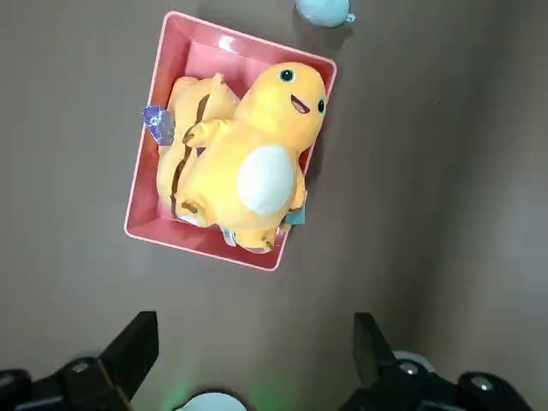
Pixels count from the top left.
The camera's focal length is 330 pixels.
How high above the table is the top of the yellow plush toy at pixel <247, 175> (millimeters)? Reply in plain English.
Its top is 202 mm up.
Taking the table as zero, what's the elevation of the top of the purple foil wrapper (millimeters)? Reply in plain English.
Its top is 128 mm up.
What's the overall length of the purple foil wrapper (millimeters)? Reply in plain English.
It measures roughly 54 mm.
